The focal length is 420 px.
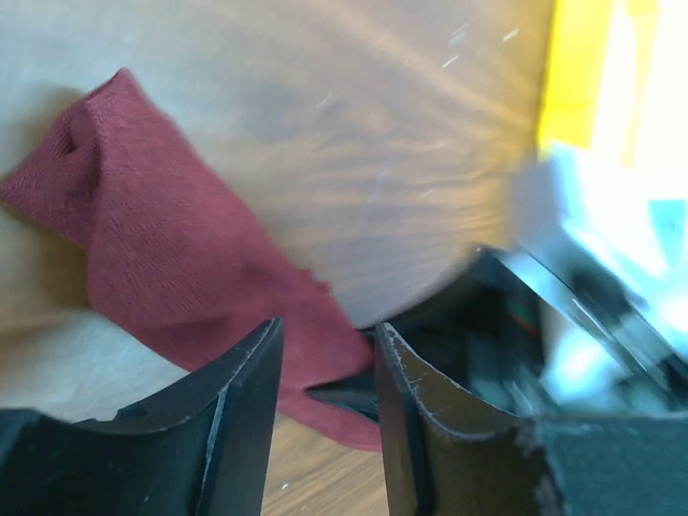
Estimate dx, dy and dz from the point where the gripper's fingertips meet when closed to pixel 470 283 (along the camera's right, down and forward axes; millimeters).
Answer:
(57, -15, 25)

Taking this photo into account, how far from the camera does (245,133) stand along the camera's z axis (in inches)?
7.80

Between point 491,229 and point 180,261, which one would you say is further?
point 491,229

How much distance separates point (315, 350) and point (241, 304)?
47 mm

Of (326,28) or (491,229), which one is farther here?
(491,229)

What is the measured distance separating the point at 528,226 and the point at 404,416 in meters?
0.074

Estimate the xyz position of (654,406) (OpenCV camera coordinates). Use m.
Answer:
(0.108, 0.052, 0.147)

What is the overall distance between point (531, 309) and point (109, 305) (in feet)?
0.521

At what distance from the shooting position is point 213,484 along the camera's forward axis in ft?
0.233

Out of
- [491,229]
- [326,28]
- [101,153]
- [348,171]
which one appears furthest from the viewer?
[491,229]

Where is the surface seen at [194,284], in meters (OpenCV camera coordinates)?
(-0.066, 0.010, 0.175)

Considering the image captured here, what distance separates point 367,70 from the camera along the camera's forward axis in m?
0.251

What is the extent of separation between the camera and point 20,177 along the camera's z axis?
13.5cm

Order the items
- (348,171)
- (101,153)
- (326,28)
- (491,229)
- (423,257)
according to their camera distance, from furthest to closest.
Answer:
(491,229), (423,257), (348,171), (326,28), (101,153)

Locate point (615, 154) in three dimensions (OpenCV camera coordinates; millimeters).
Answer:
(362, -147, 567)

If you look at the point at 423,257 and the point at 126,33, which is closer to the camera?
the point at 126,33

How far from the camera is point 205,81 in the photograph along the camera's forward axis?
0.180m

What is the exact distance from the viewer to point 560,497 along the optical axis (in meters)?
0.030

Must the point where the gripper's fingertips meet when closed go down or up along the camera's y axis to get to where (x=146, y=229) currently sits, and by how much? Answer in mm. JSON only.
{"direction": "up", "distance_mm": 37}

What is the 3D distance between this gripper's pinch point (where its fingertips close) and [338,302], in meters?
0.116

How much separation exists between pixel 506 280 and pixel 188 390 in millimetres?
124

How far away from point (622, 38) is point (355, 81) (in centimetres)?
45.3

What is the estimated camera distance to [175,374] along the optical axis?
7.51 inches

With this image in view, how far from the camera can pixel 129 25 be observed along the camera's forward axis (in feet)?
0.508

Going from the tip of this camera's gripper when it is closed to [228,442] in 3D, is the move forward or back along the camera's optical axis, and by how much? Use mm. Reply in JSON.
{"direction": "back", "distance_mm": 69}

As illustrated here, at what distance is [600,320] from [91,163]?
0.177 meters

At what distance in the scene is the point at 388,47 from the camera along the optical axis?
0.262 metres
